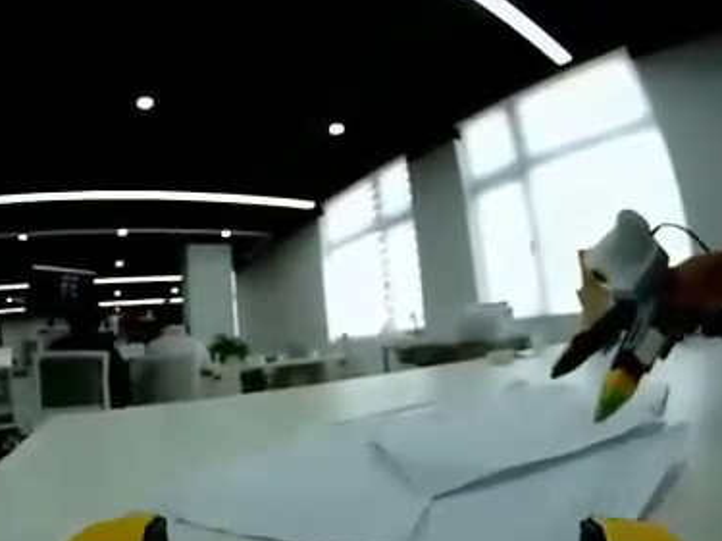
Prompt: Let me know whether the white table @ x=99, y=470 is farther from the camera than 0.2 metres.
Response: Yes.

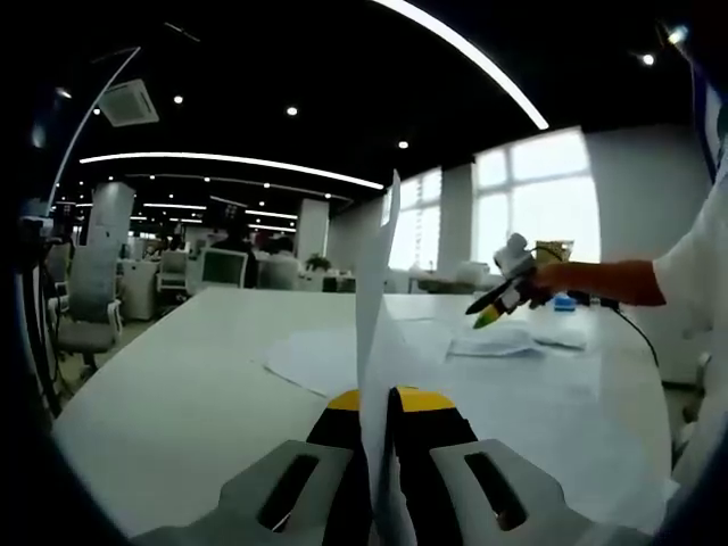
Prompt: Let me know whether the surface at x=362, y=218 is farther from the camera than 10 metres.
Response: No.

